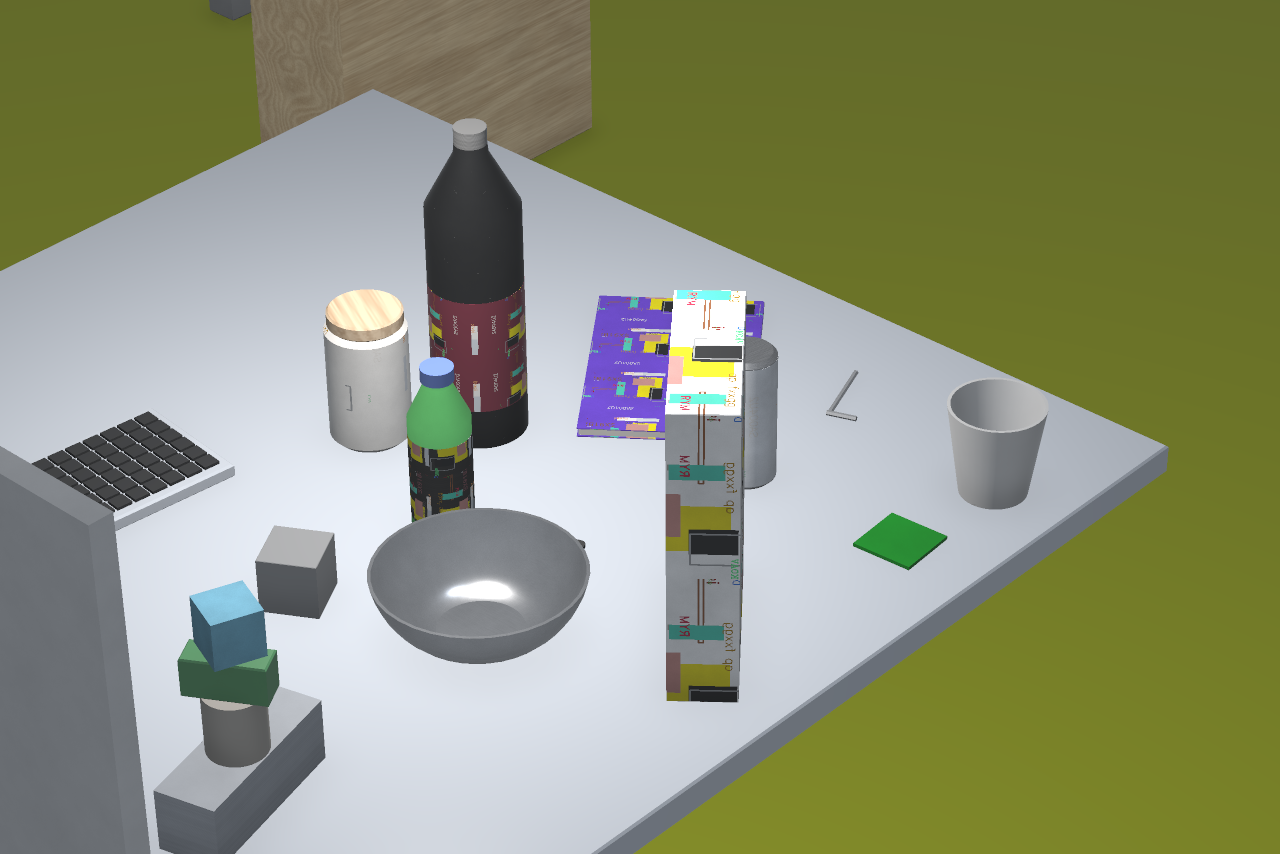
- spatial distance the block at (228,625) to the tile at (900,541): 0.68 meters
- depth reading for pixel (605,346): 3.36 meters
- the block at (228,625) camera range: 2.69 meters
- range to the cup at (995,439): 3.09 meters
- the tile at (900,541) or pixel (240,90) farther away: pixel (240,90)
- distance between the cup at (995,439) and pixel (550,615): 0.43 meters
